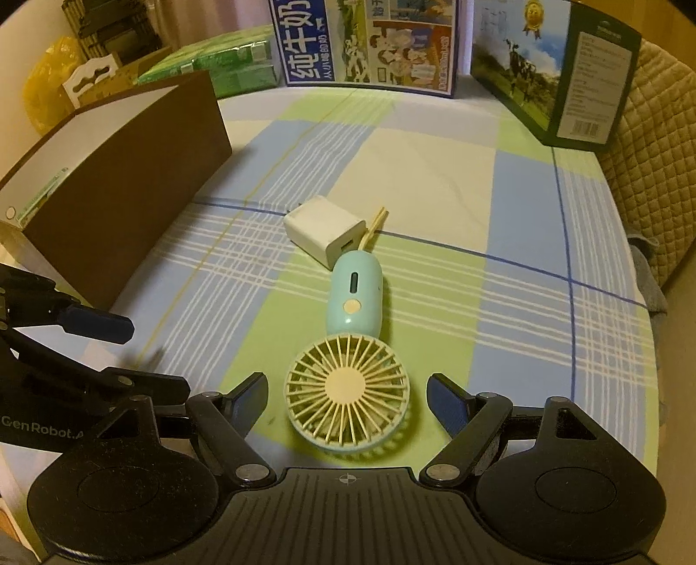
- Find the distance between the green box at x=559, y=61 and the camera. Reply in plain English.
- That's 0.230 m.
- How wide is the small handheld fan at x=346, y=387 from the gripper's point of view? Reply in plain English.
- Approximately 0.062 m.
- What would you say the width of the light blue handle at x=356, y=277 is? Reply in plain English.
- That'd be about 0.033 m.
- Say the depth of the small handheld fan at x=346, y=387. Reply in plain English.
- 0.156 m or so.
